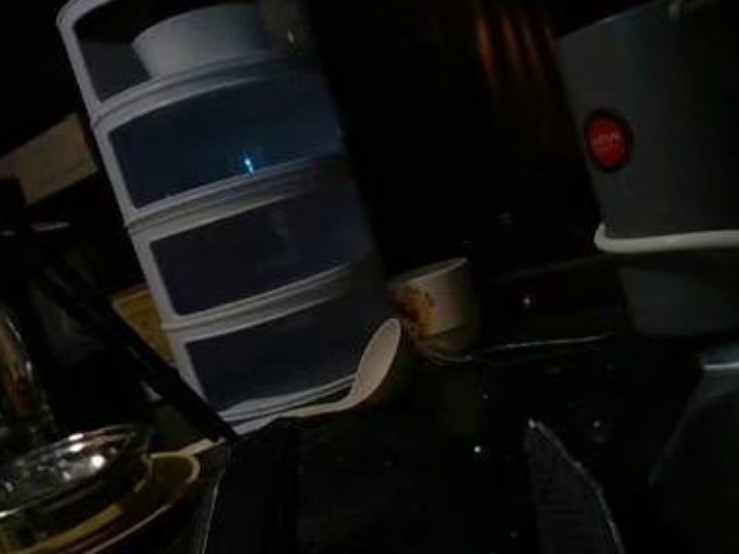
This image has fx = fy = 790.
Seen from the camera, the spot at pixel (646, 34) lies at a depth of 54.9 centimetres.
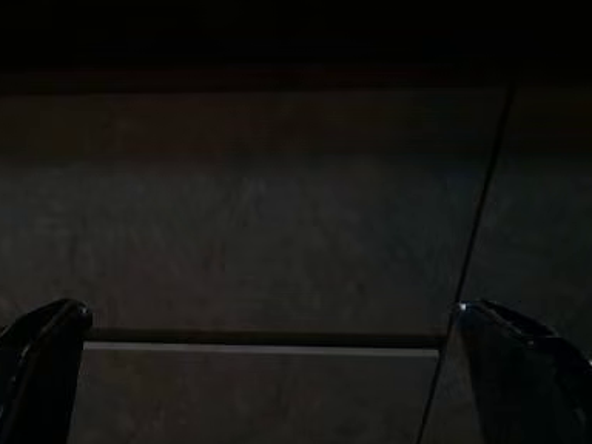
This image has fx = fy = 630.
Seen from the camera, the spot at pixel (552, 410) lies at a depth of 8.3 centimetres.
